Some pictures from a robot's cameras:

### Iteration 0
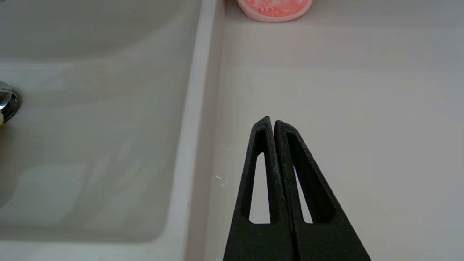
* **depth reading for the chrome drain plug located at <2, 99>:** 0.410 m

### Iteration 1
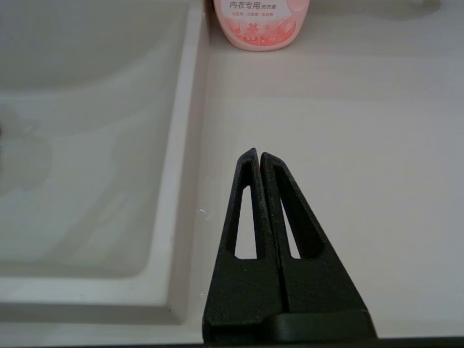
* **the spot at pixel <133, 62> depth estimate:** 0.402 m
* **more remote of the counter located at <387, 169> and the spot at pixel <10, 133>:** the spot at pixel <10, 133>
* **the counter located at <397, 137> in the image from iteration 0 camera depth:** 0.290 m
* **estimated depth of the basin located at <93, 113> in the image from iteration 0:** 0.390 m

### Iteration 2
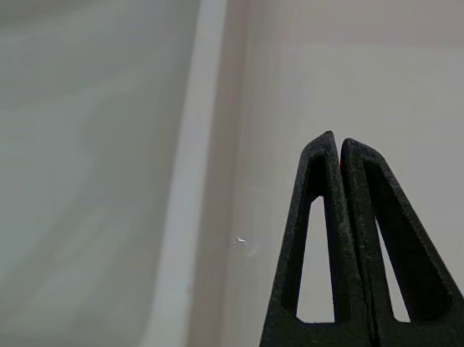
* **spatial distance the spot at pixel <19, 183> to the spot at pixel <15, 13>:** 0.151 m
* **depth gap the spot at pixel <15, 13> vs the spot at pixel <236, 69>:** 0.121 m
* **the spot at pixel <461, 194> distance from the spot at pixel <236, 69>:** 0.147 m
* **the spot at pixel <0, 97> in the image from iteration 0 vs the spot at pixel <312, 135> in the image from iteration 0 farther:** the spot at pixel <0, 97> in the image from iteration 0
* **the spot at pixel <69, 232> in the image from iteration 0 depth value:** 0.303 m

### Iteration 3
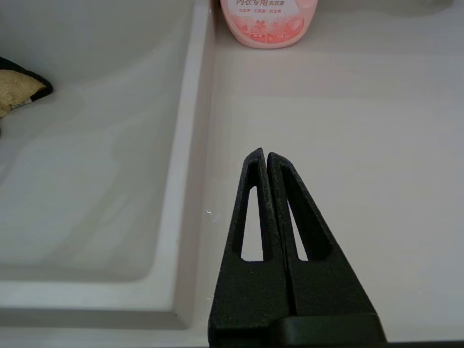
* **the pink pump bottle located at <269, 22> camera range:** 0.352 m
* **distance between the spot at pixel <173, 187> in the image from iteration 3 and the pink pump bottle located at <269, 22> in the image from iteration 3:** 0.229 m
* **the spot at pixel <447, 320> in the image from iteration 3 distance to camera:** 0.228 m
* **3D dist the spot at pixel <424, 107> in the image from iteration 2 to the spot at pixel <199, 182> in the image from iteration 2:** 0.149 m
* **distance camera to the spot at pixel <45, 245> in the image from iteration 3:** 0.322 m
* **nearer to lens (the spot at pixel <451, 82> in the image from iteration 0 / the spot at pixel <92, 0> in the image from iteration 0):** the spot at pixel <451, 82> in the image from iteration 0
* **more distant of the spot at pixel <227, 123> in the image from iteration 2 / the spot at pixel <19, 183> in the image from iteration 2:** the spot at pixel <19, 183> in the image from iteration 2
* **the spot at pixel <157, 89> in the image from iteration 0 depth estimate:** 0.365 m
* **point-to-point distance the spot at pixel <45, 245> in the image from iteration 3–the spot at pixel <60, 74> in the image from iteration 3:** 0.228 m
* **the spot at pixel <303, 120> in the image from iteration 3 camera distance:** 0.327 m
